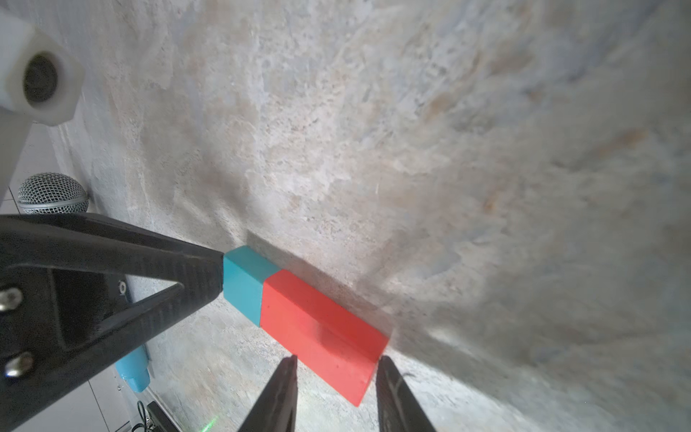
Question: Relative to where the hand is now, is the teal block near x=248, y=269 left or right?
Answer: Left.

Question: Teleop question: on the wrist feed, do I drive up or down to aim at the teal block near x=248, y=269?
Answer: Up.

Question: lateral/vertical alignment correction for the long red block near x=334, y=342
I need it in cm.
Answer: Left by 0.1cm; up by 0.2cm.

Question: Would a 1.9cm advance of the TCP along its approach vector fall short of the long red block near x=334, y=342?
Answer: No.

Question: What distance along the pointing axis separates the jaws from the teal block near x=248, y=269, in cm?
Answer: 3.9cm.

